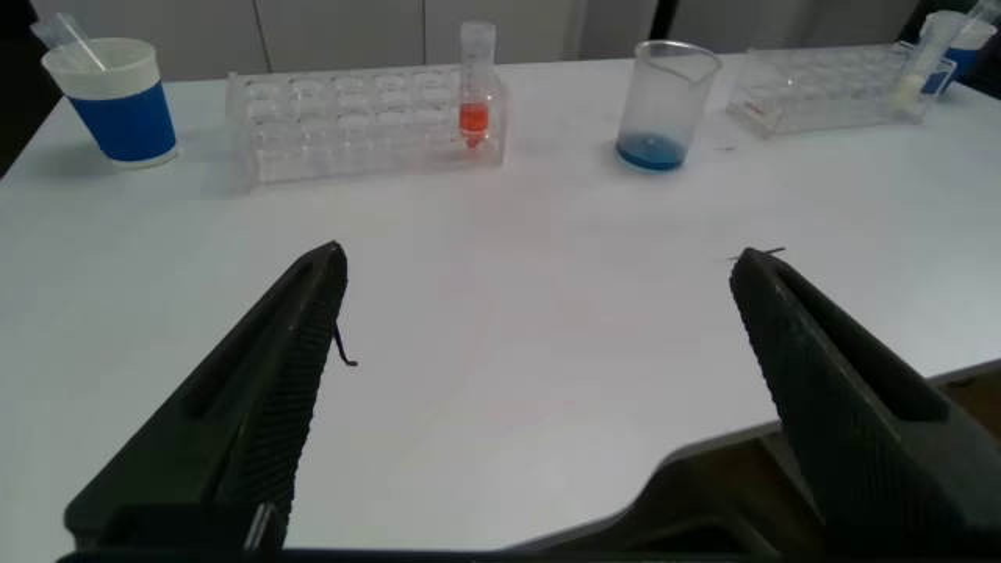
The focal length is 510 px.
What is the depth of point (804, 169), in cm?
53.3
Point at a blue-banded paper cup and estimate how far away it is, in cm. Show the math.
Position in the image: (116, 94)
Edge pixels: (94, 39), (125, 166)
Apparent size = sqrt((125 - 94)**2 + (166 - 39)**2) = 131 px
Actual size ~ 10.8 cm
Distance = focal length * actual size / apparent size = 510 * 10.8 / 131 = 42.0 cm
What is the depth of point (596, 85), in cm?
64.7
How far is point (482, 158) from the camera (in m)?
0.497
